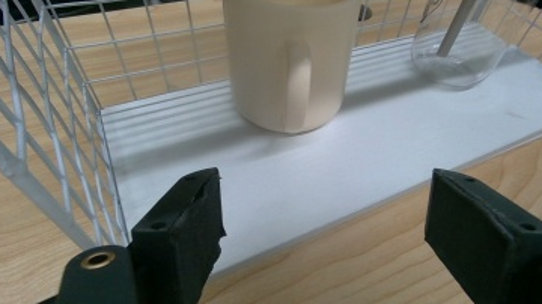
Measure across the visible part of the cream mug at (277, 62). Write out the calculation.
True size ≈ 7.4 cm
Edge pixels: (229, 62), (348, 62)
Size in pixels = 348 − 229 = 119 px
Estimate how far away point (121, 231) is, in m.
0.183
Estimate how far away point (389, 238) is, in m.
0.207
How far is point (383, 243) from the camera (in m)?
0.205
